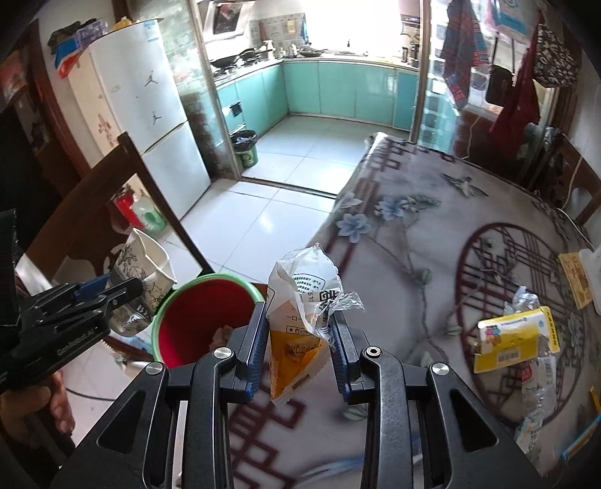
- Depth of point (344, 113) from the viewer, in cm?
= 232.0
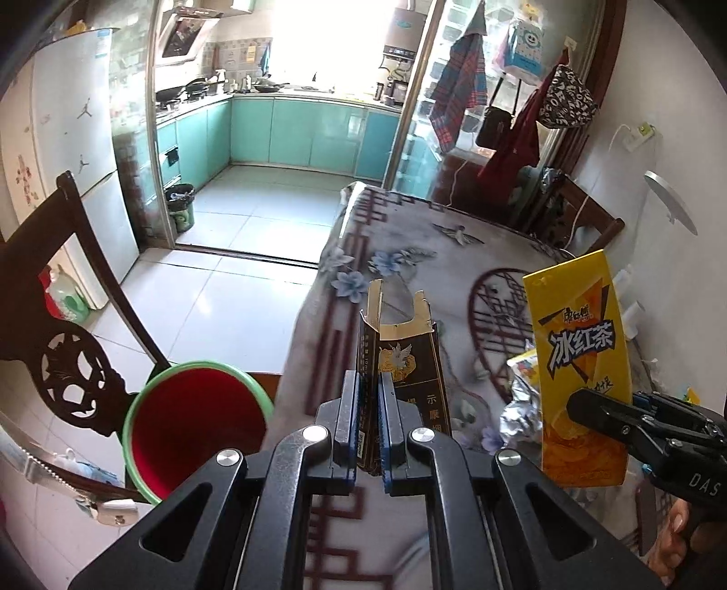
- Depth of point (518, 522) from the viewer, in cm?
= 4.1
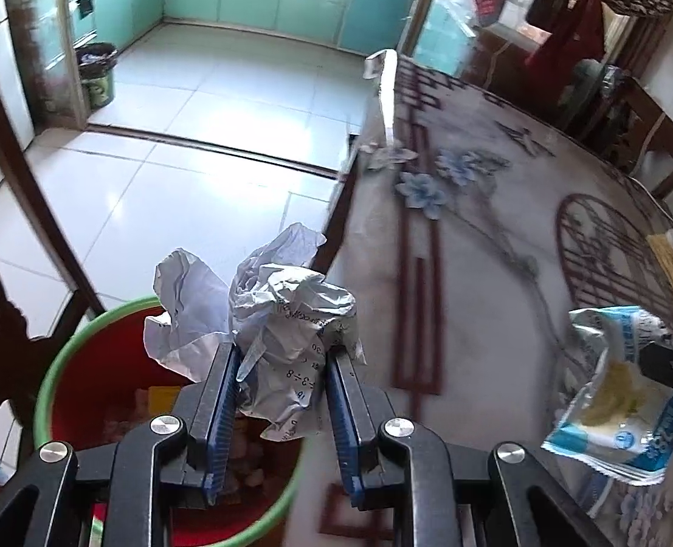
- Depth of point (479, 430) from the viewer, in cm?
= 25.7
